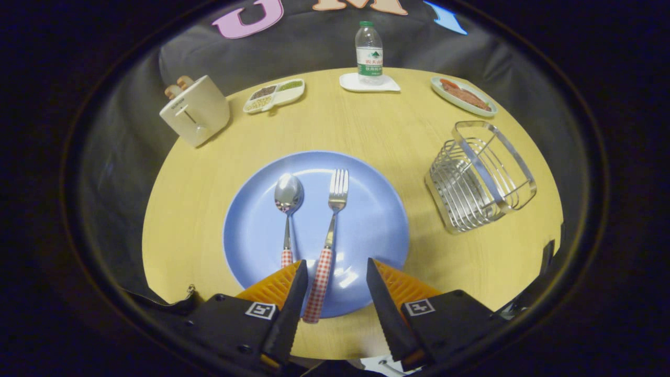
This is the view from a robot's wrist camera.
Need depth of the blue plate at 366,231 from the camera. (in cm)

18.0 centimeters

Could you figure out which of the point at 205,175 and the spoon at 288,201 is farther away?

the point at 205,175

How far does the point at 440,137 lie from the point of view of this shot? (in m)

0.241 meters

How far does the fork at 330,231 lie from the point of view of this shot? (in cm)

17.9 centimeters

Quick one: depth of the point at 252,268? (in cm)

16.4 centimeters

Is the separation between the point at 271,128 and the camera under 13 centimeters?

no

